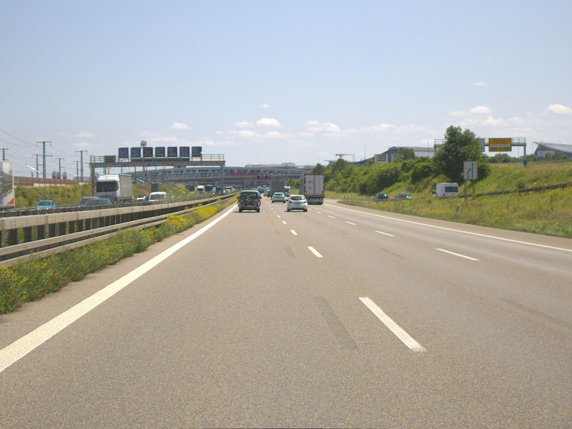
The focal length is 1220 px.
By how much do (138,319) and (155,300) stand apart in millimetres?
2498

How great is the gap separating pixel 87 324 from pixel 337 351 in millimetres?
3586

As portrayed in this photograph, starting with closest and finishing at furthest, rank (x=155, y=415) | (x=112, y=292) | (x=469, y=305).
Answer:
1. (x=155, y=415)
2. (x=469, y=305)
3. (x=112, y=292)

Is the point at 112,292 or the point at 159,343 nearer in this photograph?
the point at 159,343

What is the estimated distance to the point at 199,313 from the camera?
15490 millimetres

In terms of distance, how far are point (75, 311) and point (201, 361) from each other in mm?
4842

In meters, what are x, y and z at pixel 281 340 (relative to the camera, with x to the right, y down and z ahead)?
(-0.05, 1.30, 12.72)

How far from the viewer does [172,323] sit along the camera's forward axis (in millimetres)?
14357

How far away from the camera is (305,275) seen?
23.0 metres

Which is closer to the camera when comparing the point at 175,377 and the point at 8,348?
the point at 175,377

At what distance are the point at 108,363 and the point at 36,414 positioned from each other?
256cm

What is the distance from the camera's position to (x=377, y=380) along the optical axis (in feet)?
33.2

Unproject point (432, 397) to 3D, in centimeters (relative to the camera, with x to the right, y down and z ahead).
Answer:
(111, 137, 929)

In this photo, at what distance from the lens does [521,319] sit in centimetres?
1515

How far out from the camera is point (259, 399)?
9.23 metres

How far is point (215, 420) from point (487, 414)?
6.27ft

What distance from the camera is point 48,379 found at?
10.0m

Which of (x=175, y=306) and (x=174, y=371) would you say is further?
(x=175, y=306)

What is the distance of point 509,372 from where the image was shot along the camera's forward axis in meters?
10.6

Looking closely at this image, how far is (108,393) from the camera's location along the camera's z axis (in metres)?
9.39

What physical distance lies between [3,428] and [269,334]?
18.8ft

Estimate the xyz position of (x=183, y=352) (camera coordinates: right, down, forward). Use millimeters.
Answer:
(-986, 1320, 11788)

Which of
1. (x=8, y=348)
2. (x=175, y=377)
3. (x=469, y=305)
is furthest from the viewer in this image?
(x=469, y=305)
